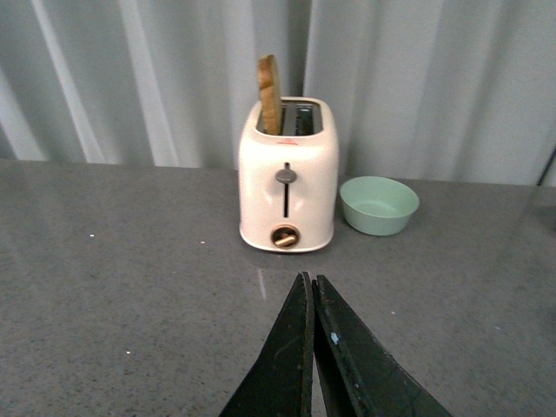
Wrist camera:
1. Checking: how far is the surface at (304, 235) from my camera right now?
Approx. 45.7 cm
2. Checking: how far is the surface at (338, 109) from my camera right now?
Approx. 63.1 cm
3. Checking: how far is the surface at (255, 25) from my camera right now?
Approx. 53.7 cm
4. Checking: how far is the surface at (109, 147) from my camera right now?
Approx. 71.1 cm
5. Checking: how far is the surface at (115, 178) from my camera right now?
Approx. 69.4 cm
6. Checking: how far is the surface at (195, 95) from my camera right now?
Approx. 64.6 cm
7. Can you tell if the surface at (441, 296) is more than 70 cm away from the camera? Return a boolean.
False
